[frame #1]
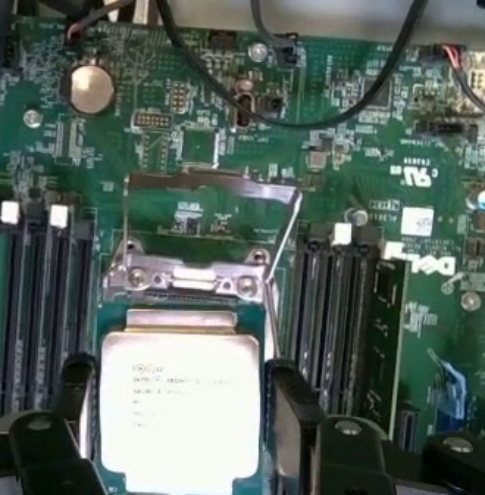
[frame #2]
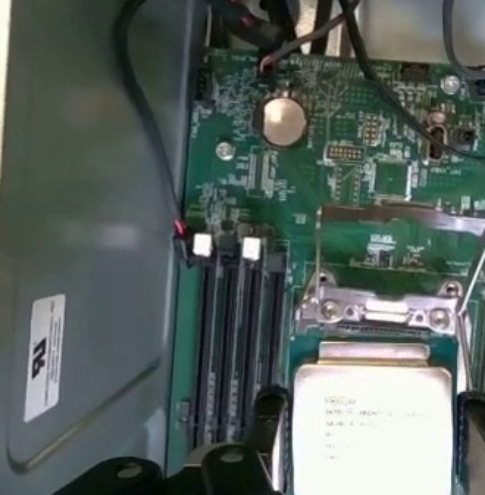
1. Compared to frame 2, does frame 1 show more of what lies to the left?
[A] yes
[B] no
B
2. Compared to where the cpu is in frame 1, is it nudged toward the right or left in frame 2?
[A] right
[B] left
A
